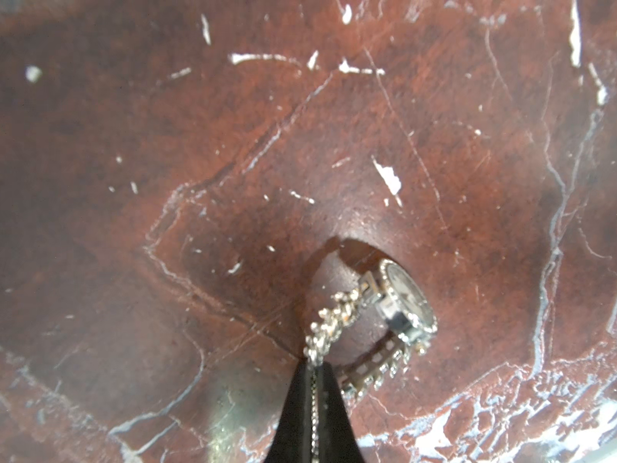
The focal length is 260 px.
<question>Which object lies further away from the lens, point <541, 280> or point <202, 50>?
A. point <202, 50> B. point <541, 280></question>
<answer>B.</answer>
<question>Tell me the distance from the camera to point <76, 402>.
A. 17.2 cm B. 4.6 cm C. 8.9 cm</question>
<answer>C.</answer>
<question>what is distance between point <138, 164> and point <234, 80>
A. 3.4 cm B. 7.0 cm</question>
<answer>A.</answer>
<question>Based on this photo, what's the distance between point <541, 280> and point <491, 387>?
A. 16.7 cm B. 9.1 cm C. 5.0 cm</question>
<answer>C.</answer>
<question>Tell me the distance from the viewpoint to point <138, 164>.
A. 7.3 cm B. 4.2 cm</question>
<answer>A.</answer>
<question>nearer the camera? point <234, 80> or point <491, 387>
A. point <491, 387> B. point <234, 80></question>
<answer>B.</answer>
<question>Where along the depth axis is point <260, 372>, counting from the camera?
A. 9.5 cm B. 6.7 cm</question>
<answer>A.</answer>
